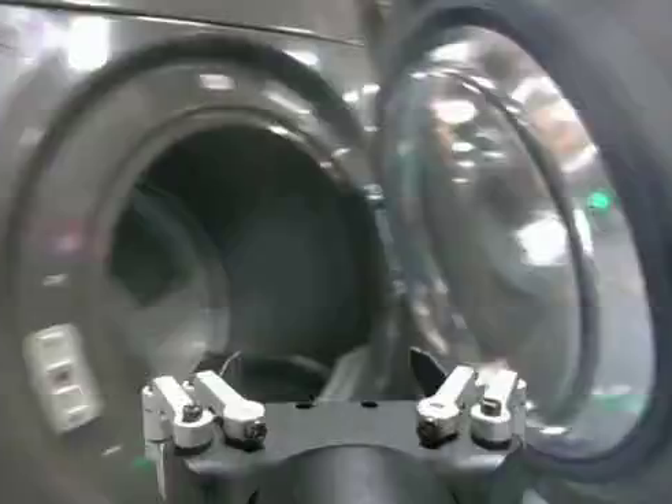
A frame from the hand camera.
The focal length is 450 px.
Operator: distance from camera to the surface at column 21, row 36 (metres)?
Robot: 0.327 metres
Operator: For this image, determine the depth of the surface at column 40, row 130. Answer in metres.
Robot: 0.337 metres
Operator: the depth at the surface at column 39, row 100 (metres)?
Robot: 0.336 metres
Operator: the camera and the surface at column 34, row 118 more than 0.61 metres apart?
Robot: nope
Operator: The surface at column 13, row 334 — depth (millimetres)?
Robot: 326 millimetres
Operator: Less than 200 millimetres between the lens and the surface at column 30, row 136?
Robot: nope
